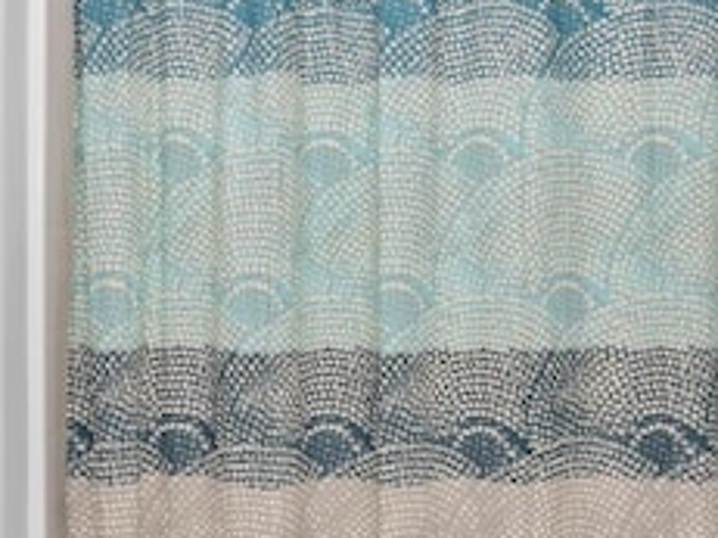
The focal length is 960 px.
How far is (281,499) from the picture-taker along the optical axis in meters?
1.34

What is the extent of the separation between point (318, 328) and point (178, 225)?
24cm

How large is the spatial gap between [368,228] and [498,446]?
1.17ft

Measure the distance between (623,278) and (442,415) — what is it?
31cm

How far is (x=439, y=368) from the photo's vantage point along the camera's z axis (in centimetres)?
133

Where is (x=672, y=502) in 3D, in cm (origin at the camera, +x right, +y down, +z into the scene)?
(44, 33, 134)

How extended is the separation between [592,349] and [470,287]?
0.19 meters

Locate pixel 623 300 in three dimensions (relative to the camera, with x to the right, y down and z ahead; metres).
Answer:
(0.37, 0.05, 1.34)

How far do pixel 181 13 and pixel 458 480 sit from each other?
759 mm

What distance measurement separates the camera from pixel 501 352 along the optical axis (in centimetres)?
134

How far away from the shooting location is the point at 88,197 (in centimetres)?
134

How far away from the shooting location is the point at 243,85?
135 cm

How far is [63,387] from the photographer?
1.45m

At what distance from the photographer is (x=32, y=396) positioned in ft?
4.43

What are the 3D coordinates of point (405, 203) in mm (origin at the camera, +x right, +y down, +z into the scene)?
(64, -88, 1344)

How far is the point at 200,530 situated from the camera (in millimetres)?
1339

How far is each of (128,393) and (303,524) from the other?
1.02ft

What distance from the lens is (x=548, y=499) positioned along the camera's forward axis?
1337 millimetres
